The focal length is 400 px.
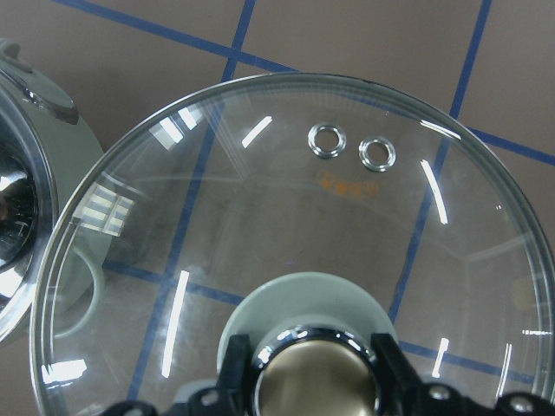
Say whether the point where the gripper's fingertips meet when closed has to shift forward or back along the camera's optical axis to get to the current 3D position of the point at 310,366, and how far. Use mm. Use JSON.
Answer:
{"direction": "back", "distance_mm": 34}

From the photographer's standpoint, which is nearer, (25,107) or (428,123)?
(428,123)

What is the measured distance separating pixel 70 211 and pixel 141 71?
250 millimetres

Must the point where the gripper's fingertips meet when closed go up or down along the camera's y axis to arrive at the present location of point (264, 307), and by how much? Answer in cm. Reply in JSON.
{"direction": "up", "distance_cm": 2.2}

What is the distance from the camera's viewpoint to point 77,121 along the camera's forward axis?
337 mm

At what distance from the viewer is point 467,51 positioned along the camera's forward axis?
419 millimetres

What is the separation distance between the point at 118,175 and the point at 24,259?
20.2cm

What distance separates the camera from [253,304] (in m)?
0.152

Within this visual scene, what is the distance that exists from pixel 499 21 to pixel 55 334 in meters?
0.481

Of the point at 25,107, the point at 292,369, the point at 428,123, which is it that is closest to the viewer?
the point at 292,369

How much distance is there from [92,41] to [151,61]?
2.34 inches

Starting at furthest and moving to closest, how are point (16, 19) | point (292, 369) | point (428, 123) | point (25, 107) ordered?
1. point (16, 19)
2. point (25, 107)
3. point (428, 123)
4. point (292, 369)

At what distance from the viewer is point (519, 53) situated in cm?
42.3

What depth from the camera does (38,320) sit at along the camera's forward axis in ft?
0.588

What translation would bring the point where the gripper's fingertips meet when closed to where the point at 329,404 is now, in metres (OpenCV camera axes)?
(0.003, 0.001, -0.037)

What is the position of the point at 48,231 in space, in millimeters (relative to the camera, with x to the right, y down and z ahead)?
(-157, 18, 268)

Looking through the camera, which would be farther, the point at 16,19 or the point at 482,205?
the point at 16,19

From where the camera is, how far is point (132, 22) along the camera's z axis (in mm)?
392

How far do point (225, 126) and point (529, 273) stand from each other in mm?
161

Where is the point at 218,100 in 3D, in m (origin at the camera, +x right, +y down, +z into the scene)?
(-0.031, -0.050, 0.192)

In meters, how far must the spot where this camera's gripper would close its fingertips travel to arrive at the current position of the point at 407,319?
0.228

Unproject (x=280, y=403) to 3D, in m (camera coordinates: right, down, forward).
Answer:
(-0.001, 0.061, 0.123)

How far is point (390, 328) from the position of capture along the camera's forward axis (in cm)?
14.8

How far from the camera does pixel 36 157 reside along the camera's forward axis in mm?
265

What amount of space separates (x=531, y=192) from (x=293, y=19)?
1.019ft

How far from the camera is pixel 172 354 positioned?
22.1 centimetres

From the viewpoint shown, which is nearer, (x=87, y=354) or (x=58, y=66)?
(x=87, y=354)
